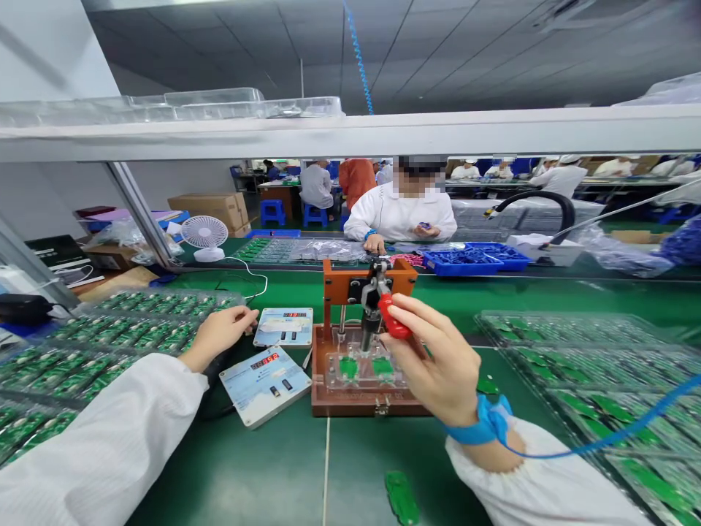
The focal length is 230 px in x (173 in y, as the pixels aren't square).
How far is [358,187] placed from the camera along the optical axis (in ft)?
8.77

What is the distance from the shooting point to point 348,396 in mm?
327

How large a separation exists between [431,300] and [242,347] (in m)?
0.70

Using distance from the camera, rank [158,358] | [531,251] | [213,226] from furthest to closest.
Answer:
1. [531,251]
2. [213,226]
3. [158,358]

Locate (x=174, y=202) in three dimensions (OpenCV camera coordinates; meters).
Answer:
(-1.602, -0.739, 1.864)

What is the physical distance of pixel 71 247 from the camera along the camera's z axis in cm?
57.6

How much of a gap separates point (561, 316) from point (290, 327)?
2.122 feet

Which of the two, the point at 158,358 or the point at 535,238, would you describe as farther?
the point at 535,238

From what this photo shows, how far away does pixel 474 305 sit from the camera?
101.4 cm

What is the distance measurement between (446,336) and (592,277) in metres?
1.28

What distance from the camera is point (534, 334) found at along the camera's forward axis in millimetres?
555

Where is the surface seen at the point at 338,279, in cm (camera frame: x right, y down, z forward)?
(-1.8, 3.0, 30.8)

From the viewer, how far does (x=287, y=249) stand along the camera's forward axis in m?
0.96

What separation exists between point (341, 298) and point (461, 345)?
0.16 meters

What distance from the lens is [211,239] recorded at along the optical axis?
32.36 inches

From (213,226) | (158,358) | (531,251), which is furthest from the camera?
(531,251)

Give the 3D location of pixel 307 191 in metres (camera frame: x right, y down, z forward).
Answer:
(-0.645, -1.396, 3.286)

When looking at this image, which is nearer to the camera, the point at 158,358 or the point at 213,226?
the point at 158,358

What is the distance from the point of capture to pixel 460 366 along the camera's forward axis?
195 mm

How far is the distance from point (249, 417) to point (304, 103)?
0.55 metres

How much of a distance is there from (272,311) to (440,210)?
3.388 feet

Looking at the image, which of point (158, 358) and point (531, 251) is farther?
point (531, 251)

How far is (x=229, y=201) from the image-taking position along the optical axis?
1.96 metres
